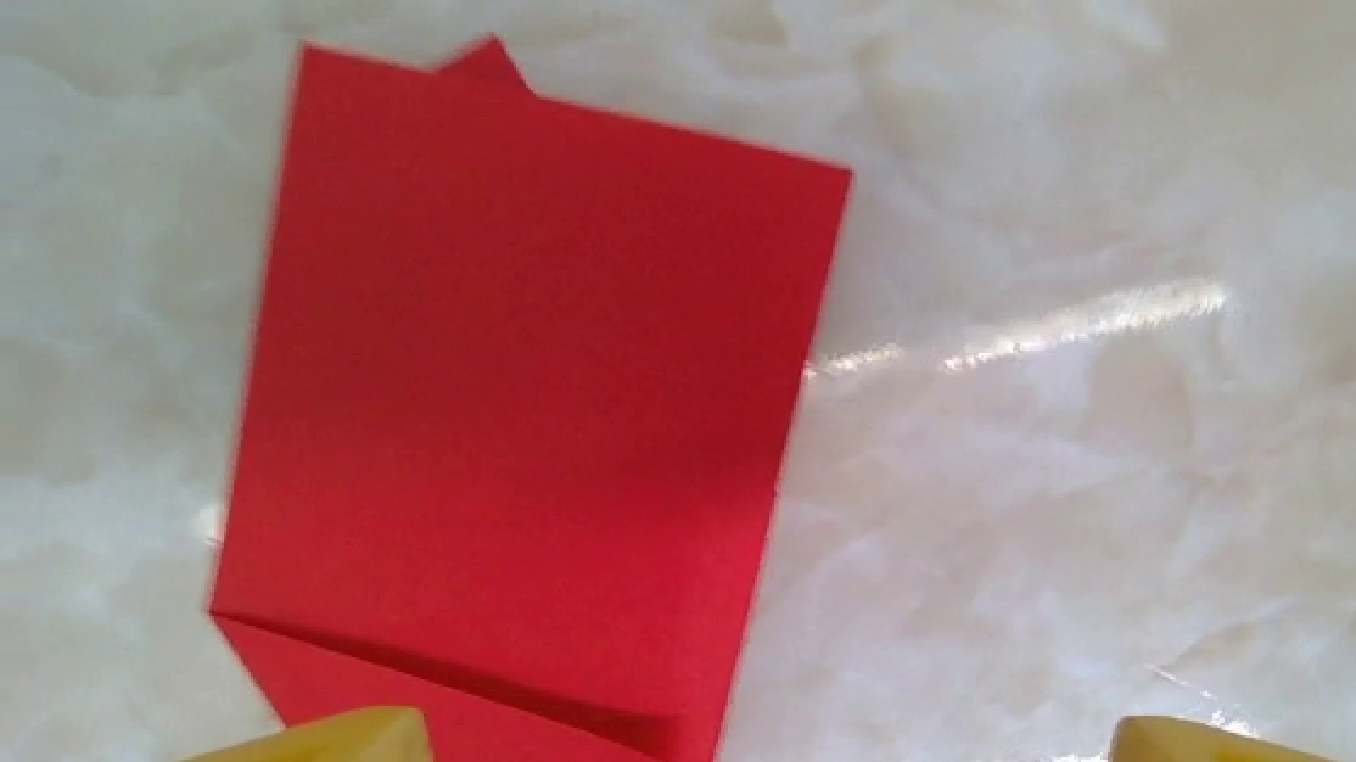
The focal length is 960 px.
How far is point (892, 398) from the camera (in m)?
0.175
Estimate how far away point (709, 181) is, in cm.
16.9
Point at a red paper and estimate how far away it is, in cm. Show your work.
Location: (539, 315)
Edge pixels: (236, 458), (753, 579)
Size in pixels = sqrt((753 - 236)^2 + (579 - 458)^2) = 531 px
Physical size ≈ 9.3 cm
Depth = focal length * physical size / size in pixels = 960 * 9.3 / 531 = 16.8 cm
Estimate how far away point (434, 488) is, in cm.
16.9
